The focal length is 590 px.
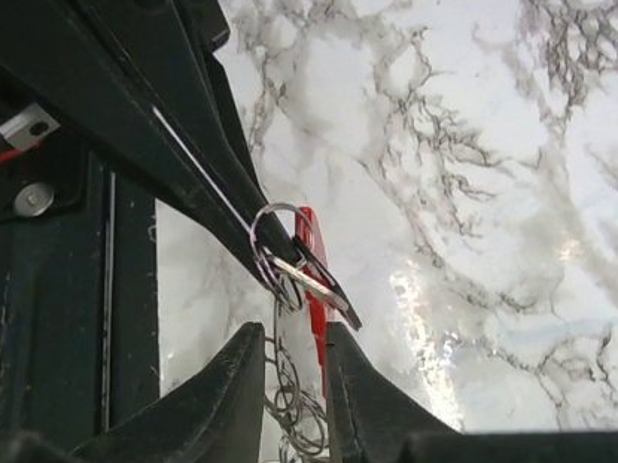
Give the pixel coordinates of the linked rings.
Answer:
(310, 420)

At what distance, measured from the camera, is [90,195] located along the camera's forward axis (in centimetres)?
41.8

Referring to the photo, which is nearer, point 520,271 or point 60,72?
point 60,72

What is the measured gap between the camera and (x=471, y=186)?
0.371 metres

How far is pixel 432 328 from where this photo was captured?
1.056ft

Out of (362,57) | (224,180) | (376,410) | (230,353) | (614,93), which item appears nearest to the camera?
(376,410)

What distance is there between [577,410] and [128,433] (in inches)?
10.49

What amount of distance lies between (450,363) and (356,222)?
108mm

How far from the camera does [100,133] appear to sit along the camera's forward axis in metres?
0.137

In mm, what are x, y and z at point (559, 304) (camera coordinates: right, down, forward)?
(138, 40, 317)

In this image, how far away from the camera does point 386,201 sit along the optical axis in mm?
376

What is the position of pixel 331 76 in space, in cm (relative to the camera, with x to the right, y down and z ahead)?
(1.7, -11.7, 44.9)

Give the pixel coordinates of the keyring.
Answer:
(279, 207)

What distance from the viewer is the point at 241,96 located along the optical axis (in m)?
0.454

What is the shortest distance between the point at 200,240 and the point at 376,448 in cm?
32.1

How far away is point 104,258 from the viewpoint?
0.390 metres

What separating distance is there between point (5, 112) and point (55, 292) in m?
0.224

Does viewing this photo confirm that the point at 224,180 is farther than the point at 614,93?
No

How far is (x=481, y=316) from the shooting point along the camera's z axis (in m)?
0.321
